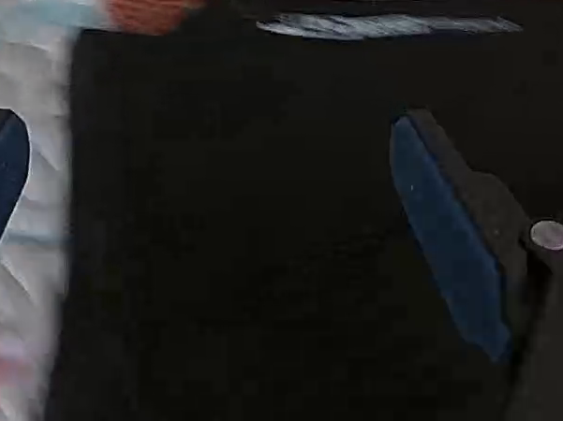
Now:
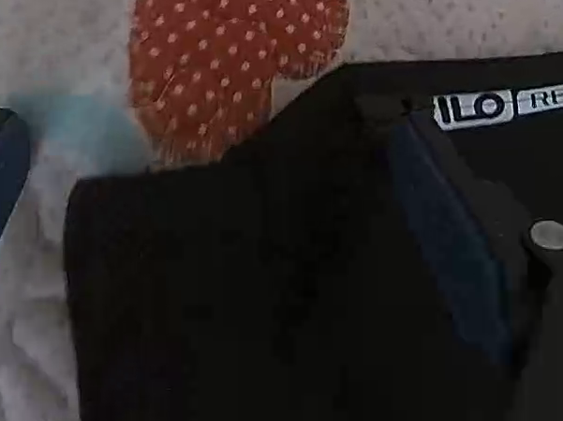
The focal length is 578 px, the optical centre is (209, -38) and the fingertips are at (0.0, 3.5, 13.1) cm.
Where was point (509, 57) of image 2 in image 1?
out of view
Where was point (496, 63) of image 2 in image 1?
[344, 1]
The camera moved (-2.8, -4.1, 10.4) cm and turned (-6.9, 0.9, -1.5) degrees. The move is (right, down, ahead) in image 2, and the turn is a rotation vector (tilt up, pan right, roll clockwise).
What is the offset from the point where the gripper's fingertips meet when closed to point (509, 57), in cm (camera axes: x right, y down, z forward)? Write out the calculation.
Same point in image 1: out of view, so can't triangulate
Estimated depth ≈ 15.4 cm
Right of the camera ≈ 8.9 cm
Down from the camera ≈ 2.8 cm
Offset = (right, down, depth) − fingertips = (8.9, 2.8, 15.4) − (0.0, 3.5, 13.1) = (8.9, -0.7, 2.3) cm
Between the fingers? no
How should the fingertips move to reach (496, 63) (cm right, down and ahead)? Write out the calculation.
Same point in image 1: (344, 1)
Lens distortion: too large to triangulate
Estimated depth ≈ 15.1 cm
Right of the camera ≈ 8.3 cm
Down from the camera ≈ 2.9 cm
Offset = (right, down, depth) − fingertips = (8.3, 2.9, 15.1) − (0.0, 3.5, 13.1) = (8.3, -0.6, 2.0) cm
Between the fingers? no
